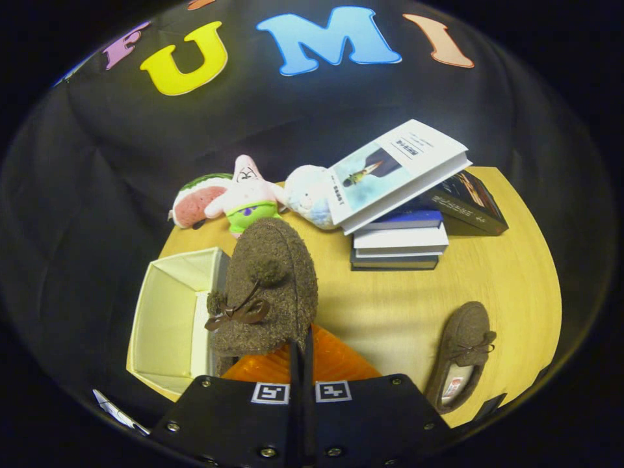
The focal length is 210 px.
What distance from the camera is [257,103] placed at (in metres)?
0.504

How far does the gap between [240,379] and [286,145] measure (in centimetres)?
68.6

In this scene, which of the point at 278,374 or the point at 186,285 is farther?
the point at 186,285

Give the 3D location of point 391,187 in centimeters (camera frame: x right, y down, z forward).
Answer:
(11.3, -7.6, 28.2)

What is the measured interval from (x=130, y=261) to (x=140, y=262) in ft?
0.214

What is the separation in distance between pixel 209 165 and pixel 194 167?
0.069 metres

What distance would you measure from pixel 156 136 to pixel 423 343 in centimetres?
102.0

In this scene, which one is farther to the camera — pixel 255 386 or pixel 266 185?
pixel 266 185

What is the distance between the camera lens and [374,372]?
0.075 meters

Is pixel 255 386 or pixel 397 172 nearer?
pixel 255 386

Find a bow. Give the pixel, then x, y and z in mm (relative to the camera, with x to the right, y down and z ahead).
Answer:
[251, 313], at (-34, 51, 108)

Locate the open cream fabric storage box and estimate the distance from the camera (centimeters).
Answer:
(175,319), 34.8 centimeters

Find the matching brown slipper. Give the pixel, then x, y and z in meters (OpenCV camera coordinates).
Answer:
(461, 354), at (0.212, 0.188, 0.194)

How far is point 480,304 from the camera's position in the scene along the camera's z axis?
23.6cm

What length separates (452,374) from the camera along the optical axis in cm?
19.1

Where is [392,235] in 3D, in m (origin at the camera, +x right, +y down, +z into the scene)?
(0.137, 0.002, 0.344)

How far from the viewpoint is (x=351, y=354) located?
0.307ft

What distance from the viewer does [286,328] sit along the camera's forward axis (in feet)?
0.347

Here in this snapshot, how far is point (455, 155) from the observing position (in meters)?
0.229

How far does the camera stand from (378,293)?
1.188ft
